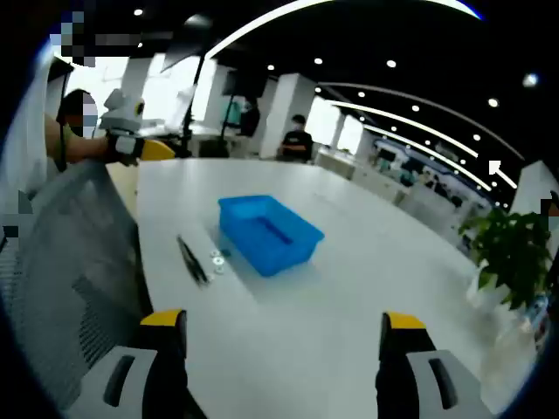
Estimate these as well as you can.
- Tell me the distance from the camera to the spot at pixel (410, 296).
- 273 mm.
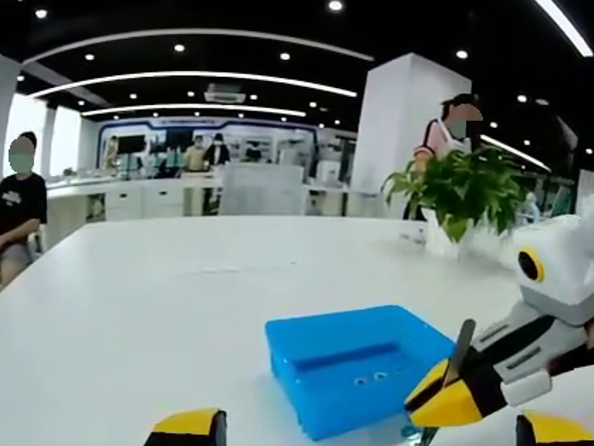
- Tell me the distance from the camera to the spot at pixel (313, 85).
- 4578 mm.
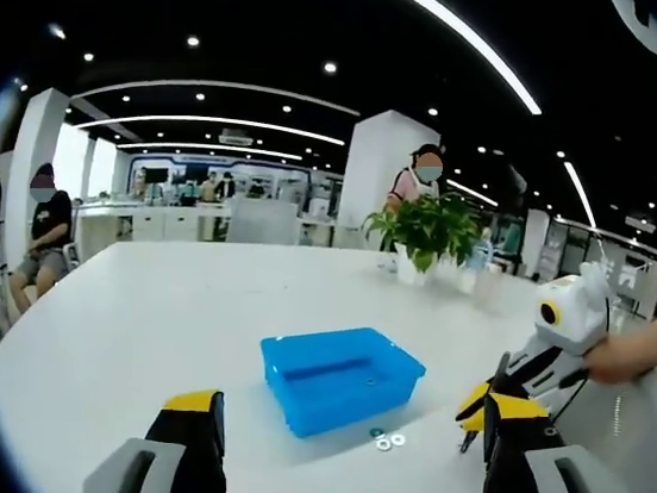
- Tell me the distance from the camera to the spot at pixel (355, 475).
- 153 mm.
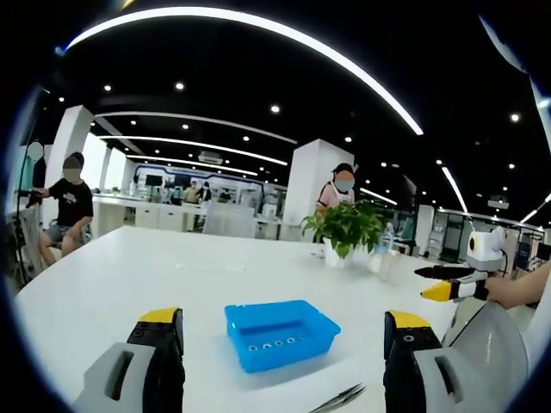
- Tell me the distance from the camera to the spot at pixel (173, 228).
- 2236 mm.
